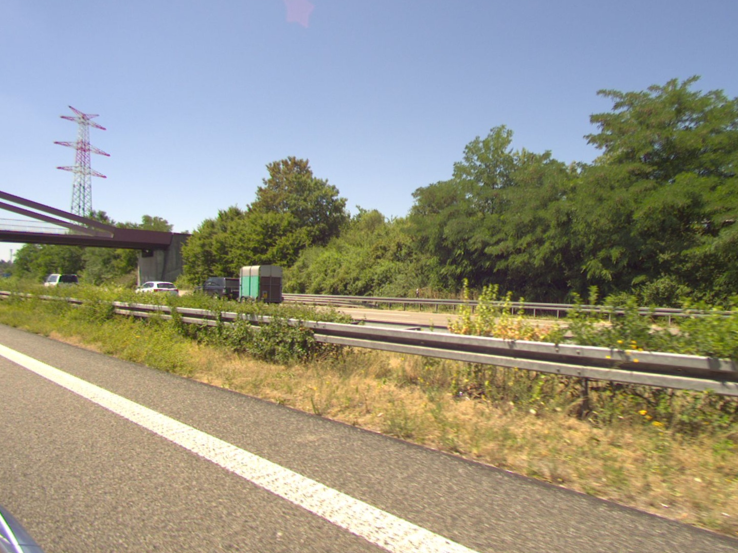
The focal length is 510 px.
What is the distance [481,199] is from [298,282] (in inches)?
483

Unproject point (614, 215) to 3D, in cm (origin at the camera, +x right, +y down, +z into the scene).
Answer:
(1210, -291, 2430)

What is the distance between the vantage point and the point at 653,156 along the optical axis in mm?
25339

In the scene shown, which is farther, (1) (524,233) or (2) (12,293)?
(1) (524,233)

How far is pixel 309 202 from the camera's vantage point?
53.8m

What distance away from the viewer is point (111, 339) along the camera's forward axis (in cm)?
1139

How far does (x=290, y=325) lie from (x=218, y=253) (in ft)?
166

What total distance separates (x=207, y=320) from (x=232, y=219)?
5077cm

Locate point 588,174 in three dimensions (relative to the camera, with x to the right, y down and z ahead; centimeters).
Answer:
(1206, -546, 2720)

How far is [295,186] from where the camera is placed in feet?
192

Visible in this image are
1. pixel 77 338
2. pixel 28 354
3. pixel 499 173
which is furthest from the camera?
pixel 499 173

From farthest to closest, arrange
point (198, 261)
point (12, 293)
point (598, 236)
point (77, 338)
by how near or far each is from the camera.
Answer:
point (198, 261) → point (598, 236) → point (12, 293) → point (77, 338)

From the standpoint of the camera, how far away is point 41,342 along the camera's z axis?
12380 millimetres

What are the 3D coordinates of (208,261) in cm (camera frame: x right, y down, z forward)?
(-1811, -168, 5999)

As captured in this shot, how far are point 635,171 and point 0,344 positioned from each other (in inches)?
1064

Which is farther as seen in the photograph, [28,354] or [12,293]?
[12,293]

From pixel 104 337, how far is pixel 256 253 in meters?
41.7

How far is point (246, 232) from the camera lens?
53746 mm

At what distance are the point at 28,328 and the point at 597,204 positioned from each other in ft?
78.1

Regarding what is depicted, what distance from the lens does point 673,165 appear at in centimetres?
2499

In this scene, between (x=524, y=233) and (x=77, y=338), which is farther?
(x=524, y=233)

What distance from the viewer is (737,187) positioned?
21.2 m

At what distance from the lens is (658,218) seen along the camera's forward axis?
2304 cm
